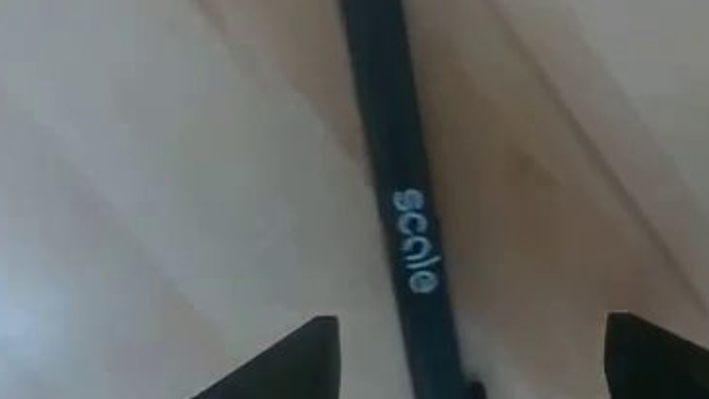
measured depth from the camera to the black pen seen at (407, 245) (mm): 107
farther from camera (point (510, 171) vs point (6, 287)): point (6, 287)
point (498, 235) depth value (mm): 108
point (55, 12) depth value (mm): 115
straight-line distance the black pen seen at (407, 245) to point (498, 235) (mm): 16
